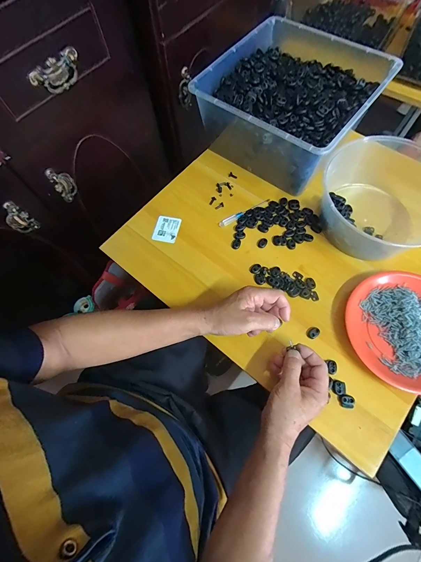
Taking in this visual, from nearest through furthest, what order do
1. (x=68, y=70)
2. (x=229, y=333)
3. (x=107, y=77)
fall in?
(x=229, y=333), (x=68, y=70), (x=107, y=77)

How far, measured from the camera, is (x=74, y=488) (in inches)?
9.13

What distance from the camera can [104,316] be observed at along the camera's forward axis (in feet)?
1.323

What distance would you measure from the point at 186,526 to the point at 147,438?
10.6 cm

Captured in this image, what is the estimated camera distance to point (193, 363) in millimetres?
536

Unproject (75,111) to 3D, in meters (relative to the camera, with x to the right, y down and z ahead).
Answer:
(-0.244, -0.306, 0.488)

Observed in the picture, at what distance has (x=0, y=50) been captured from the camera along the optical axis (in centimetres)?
36.4

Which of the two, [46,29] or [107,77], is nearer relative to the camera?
[46,29]

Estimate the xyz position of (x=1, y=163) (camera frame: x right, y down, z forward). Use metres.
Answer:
(-0.353, -0.199, 0.457)

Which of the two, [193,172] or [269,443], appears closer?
[269,443]

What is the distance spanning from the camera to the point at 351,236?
0.481 metres

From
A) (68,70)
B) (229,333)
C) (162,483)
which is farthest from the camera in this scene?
(68,70)

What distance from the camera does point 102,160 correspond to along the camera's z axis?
23.93 inches

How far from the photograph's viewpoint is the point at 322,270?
1.673 feet

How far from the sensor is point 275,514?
1.057 ft

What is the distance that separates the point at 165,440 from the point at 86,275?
0.522 meters

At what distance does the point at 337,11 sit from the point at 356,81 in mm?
526

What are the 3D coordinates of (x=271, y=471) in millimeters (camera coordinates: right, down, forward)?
(76, 236, 337)

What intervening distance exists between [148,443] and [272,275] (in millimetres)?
331

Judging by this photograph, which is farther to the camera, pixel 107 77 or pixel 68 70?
pixel 107 77

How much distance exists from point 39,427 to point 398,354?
500 mm

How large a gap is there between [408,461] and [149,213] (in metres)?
0.764

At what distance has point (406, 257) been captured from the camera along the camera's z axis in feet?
1.721
